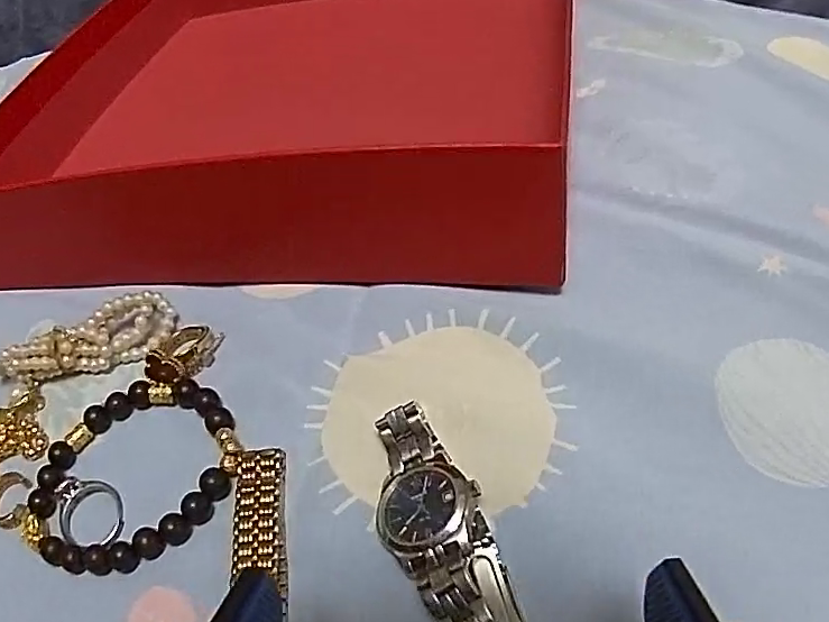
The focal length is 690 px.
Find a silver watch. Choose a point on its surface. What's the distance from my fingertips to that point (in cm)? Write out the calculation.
Where the fingertips would meet: at (463, 580), depth ≈ 12.9 cm
Silver watch: at (457, 559), depth ≈ 14.6 cm
Forward = object depth − fingertip depth = 14.6 − 12.9 = 1.7 cm
Right of the fingertips ≈ -0.1 cm
Down from the fingertips ≈ 0.0 cm
Straight-line distance = √(forward² + right² + down²) = √(1.7² + (-0.1)² + 0.0²) = 1.7 cm
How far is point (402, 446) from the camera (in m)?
0.17
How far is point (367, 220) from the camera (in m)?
0.18
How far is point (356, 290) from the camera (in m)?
0.21
